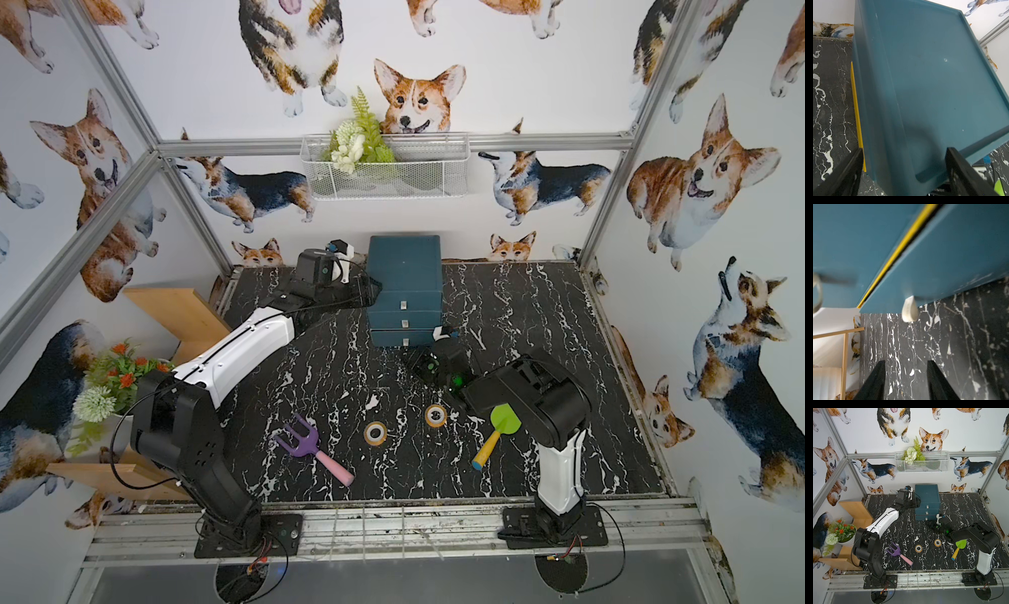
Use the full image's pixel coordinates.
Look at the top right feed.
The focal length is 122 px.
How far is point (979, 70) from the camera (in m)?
0.177
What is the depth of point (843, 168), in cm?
7.2
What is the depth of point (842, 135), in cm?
26.6
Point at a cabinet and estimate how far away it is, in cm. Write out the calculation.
Position in the image: (932, 73)
Endpoints: (938, 4), (938, 186)
Apparent size = 186 - 4 = 182 px
Actual size ≈ 21.9 cm
Depth = focal length × actual size / apparent size = 122 × 21.9 / 182 = 14.7 cm
